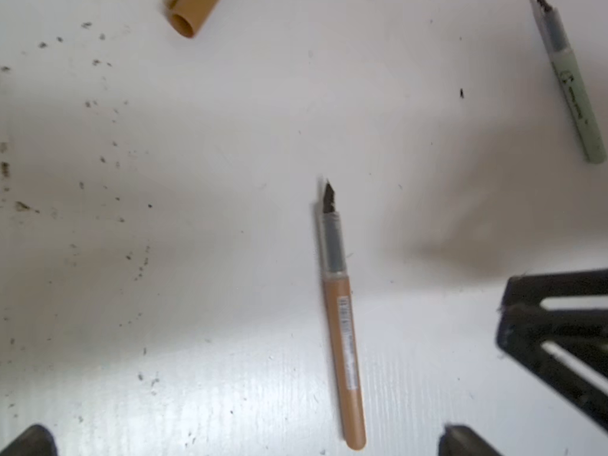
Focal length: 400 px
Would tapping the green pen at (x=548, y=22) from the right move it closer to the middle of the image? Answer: yes
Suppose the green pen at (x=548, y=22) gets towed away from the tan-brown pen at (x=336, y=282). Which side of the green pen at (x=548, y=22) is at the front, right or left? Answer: right
